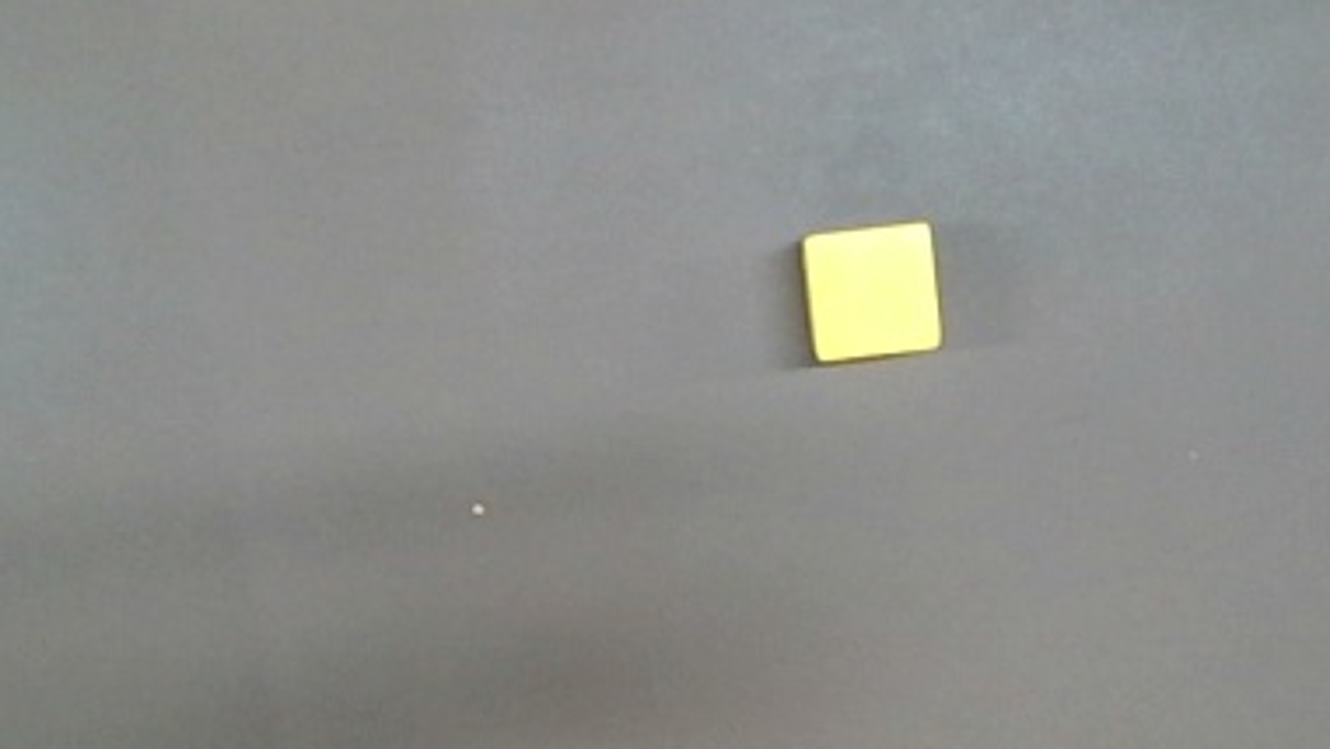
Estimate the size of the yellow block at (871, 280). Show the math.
True size ≈ 5.0 cm
Edges: (865, 227), (880, 356)
Apparent size = √((880 − 865)² + (356 − 227)²) = 130 px
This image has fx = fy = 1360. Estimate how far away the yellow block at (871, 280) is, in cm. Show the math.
Distance from the camera = focal length × true size ÷ apparent size = 1360 × 5.0 ÷ 130 = 52.3 cm
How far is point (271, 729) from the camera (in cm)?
62.0
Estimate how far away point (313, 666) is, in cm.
61.4
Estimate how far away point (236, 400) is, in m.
0.595
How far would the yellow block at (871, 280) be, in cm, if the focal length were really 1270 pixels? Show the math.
Distance from the camera = focal length × true size ÷ apparent size = 1270 × 5.0 ÷ 130 = 48.8 cm
